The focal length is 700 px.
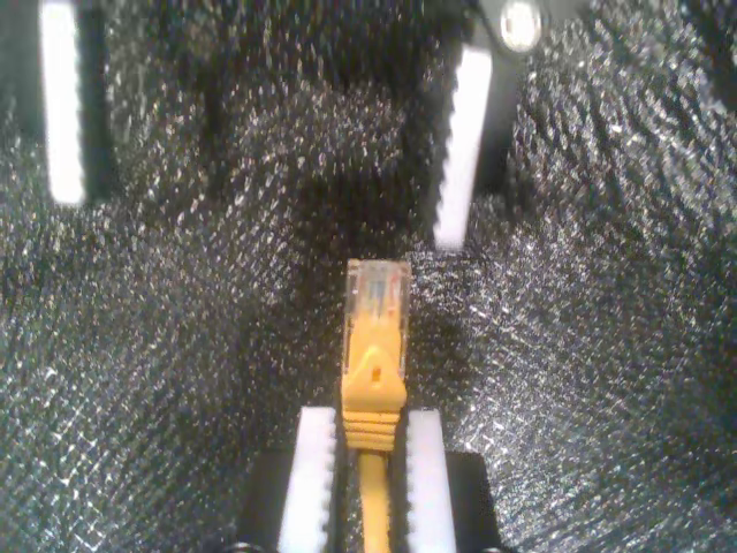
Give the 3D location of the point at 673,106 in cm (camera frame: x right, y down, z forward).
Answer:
(16.1, -9.1, 38.4)

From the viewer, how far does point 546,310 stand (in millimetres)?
382

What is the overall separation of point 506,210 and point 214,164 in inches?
6.47

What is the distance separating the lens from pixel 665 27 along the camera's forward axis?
385 mm

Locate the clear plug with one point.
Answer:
(377, 289)

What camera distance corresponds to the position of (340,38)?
0.40m

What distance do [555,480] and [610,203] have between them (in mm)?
152

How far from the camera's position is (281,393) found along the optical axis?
0.38m

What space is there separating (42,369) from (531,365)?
271mm

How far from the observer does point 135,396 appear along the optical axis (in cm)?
39.1

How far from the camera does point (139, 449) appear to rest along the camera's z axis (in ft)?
1.28

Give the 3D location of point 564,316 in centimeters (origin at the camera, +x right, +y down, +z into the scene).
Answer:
(10.2, 2.3, 38.1)

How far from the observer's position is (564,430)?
1.232ft

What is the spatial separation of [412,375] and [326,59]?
18.2 cm

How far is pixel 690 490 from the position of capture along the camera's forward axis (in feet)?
1.21
